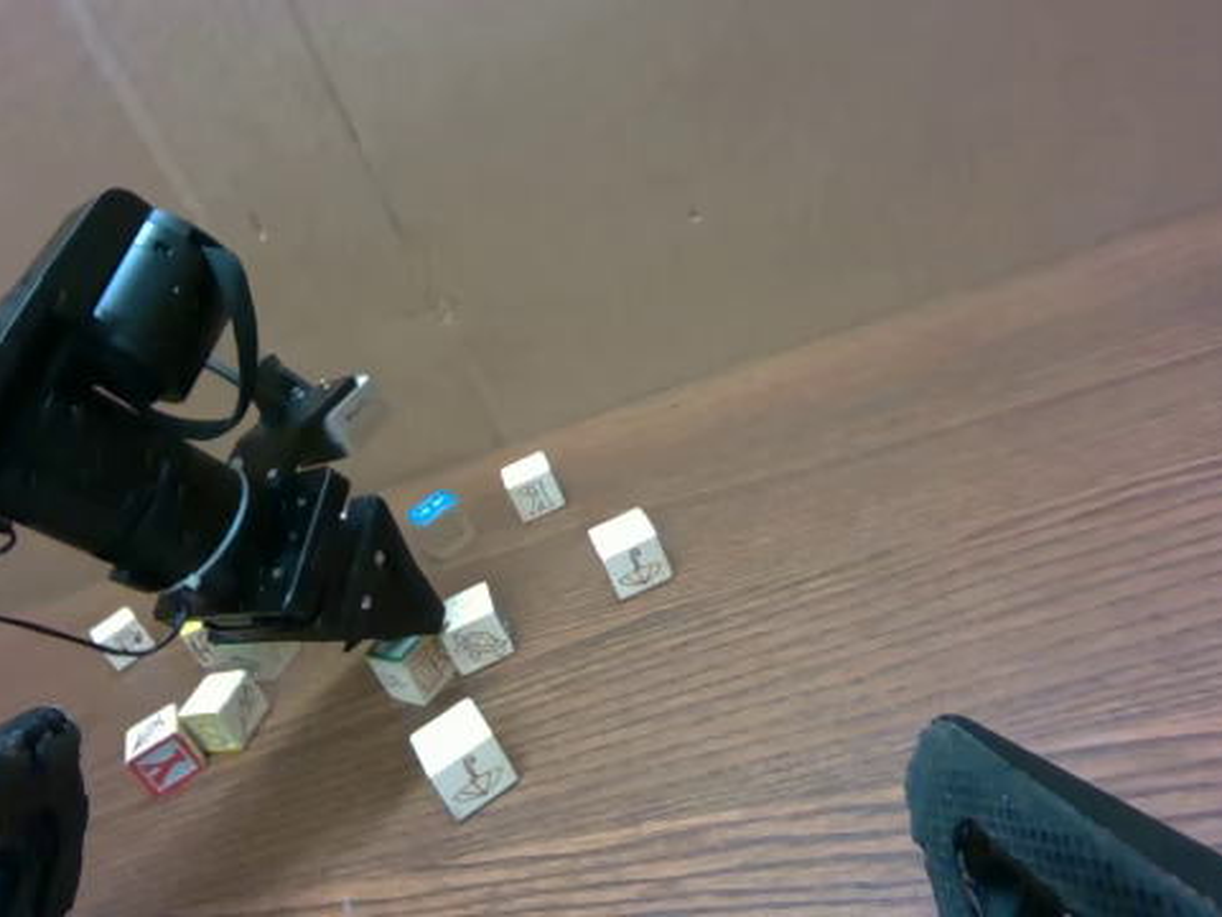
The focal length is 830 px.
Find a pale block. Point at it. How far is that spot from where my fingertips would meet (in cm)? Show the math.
Where the fingertips would meet: at (515, 758), depth ≈ 9.5 cm
Pale block: at (469, 773), depth ≈ 33.2 cm
Forward = object depth − fingertip depth = 33.2 − 9.5 = 23.7 cm
Right of the fingertips ≈ -1.9 cm
Down from the fingertips ≈ 9.3 cm
Straight-line distance = √(forward² + right² + down²) = √(23.7² + (-1.9)² + 9.3²) = 25.5 cm
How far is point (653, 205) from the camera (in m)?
0.555
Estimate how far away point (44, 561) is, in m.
0.796
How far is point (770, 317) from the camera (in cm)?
58.0
